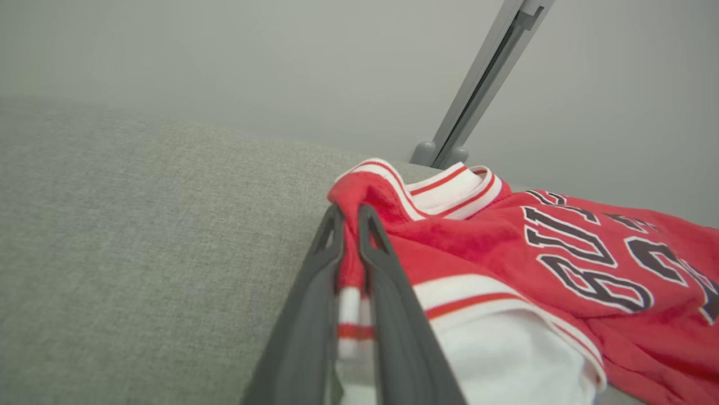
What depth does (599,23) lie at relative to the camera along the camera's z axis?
1.314ft

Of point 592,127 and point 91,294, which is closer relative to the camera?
point 91,294

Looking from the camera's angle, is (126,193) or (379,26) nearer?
(126,193)

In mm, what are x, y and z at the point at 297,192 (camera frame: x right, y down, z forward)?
(-47, -1, 208)

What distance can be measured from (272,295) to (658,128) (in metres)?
0.76

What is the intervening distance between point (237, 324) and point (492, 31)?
0.50 meters

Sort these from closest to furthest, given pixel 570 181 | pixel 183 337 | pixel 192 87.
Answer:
pixel 183 337 < pixel 192 87 < pixel 570 181

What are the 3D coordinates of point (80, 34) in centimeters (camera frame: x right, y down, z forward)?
(-44.4, -25.5, 40.7)

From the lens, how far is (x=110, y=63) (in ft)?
1.44

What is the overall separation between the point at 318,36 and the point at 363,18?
0.237 ft

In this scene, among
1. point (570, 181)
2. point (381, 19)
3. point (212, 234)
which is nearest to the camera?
point (212, 234)

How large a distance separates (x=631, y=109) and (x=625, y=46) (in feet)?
0.43

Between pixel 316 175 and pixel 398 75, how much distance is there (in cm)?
30.5

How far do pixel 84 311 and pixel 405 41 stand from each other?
46.3 cm

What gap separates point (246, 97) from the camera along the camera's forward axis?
48.1 centimetres

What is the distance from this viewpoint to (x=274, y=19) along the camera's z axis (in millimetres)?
400

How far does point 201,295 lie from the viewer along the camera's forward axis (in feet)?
0.45

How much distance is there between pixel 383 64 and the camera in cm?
44.3

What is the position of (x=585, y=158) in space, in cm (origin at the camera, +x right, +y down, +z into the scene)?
(47.8, -7.6, 56.6)

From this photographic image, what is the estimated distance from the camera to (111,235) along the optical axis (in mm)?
149

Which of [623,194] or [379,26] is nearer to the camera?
[379,26]

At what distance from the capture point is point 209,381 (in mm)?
111

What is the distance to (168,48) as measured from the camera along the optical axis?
42.6 centimetres
